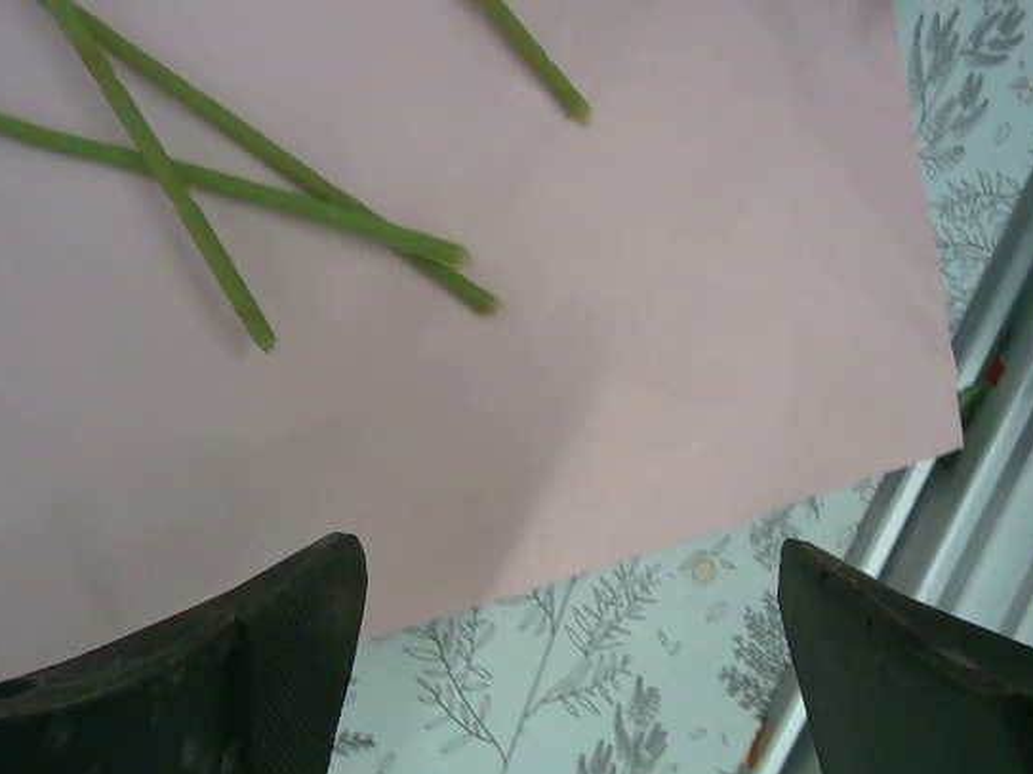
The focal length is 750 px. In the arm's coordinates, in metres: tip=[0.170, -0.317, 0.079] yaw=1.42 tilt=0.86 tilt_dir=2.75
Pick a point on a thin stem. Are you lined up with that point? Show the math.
Thin stem: at (115, 42)
Where the gripper would land if lowered vertically: (508, 513)
Offset right in the picture ≈ -0.098 m
Offset up in the picture ≈ 0.119 m
Picture right, in the arm's axes = (cos(yaw), sin(yaw)) = (cos(1.42), sin(1.42)) = (0.150, 0.989)
Picture up, in the arm's axes = (-sin(yaw), cos(yaw)) = (-0.989, 0.150)
Move = offset right × picture right + offset up × picture up = -0.098 × (0.150, 0.989) + 0.119 × (-0.989, 0.150) = (-0.132, -0.079) m
Goal = tip + move = (0.170, -0.317) + (-0.132, -0.079) = (0.038, -0.396) m
Distance to move = √((-0.132)² + (-0.079)²) = 0.154 m
Lined up (within 0.02 m)? 0.154 ≥ 0.02, so no
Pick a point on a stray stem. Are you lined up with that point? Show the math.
Stray stem: at (233, 290)
Where the gripper would land if lowered vertically: (508, 513)
Offset right in the picture ≈ -0.073 m
Offset up in the picture ≈ 0.060 m
Picture right, in the arm's axes = (cos(yaw), sin(yaw)) = (cos(1.42), sin(1.42)) = (0.150, 0.989)
Picture up, in the arm's axes = (-sin(yaw), cos(yaw)) = (-0.989, 0.150)
Move = offset right × picture right + offset up × picture up = -0.073 × (0.150, 0.989) + 0.060 × (-0.989, 0.150) = (-0.070, -0.063) m
Goal = tip + move = (0.170, -0.317) + (-0.070, -0.063) = (0.100, -0.380) m
Distance to move = √((-0.070)² + (-0.063)²) = 0.094 m
Lined up (within 0.02 m)? 0.094 ≥ 0.02, so no
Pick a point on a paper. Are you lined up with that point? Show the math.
Paper: at (715, 347)
Where the gripper would land if lowered vertically: (508, 513)
Offset right in the picture ≈ 0.064 m
Offset up in the picture ≈ 0.049 m
Picture right, in the arm's axes = (cos(yaw), sin(yaw)) = (cos(1.42), sin(1.42)) = (0.150, 0.989)
Picture up, in the arm's axes = (-sin(yaw), cos(yaw)) = (-0.989, 0.150)
Move = offset right × picture right + offset up × picture up = 0.064 × (0.150, 0.989) + 0.049 × (-0.989, 0.150) = (-0.039, 0.071) m
Goal = tip + move = (0.170, -0.317) + (-0.039, 0.071) = (0.131, -0.246) m
Distance to move = √((-0.039)² + 0.071²) = 0.081 m
Lined up (within 0.02 m)? 0.081 ≥ 0.02, so no
